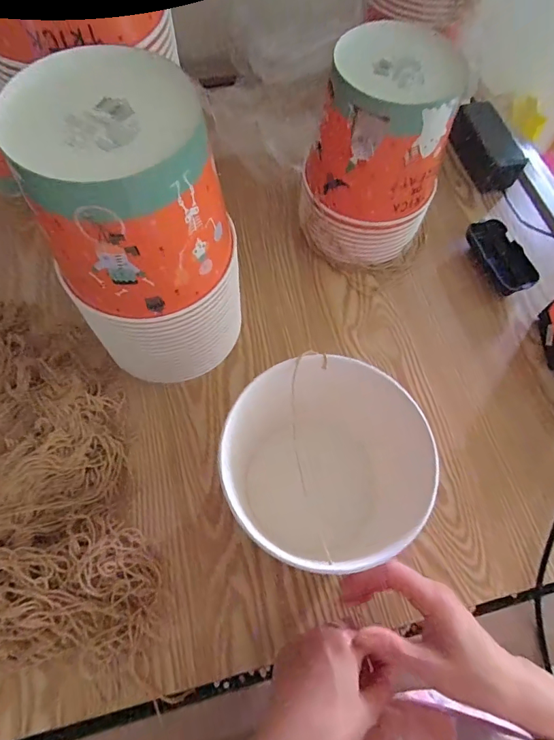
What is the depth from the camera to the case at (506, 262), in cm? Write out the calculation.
Edge pixels: (474, 222), (523, 290)
Real size parallel to the image plane ≈ 11.0 cm
Apparent size = √((523 − 474)² + (290 − 222)²) = 84 px
Focal length ≈ 420 px
Depth = focal length × real size ÷ apparent size = 420 × 11.0 ÷ 84 = 55.0 cm
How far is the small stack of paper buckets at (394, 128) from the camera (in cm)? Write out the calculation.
Edge pixels: (413, 23), (350, 265)
Real size parallel to the image plane ≈ 28.8 cm
Apparent size = √((413 − 350)² + (265 − 23)²) = 250 px
Depth = focal length × real size ÷ apparent size = 420 × 28.8 ÷ 250 = 48.4 cm
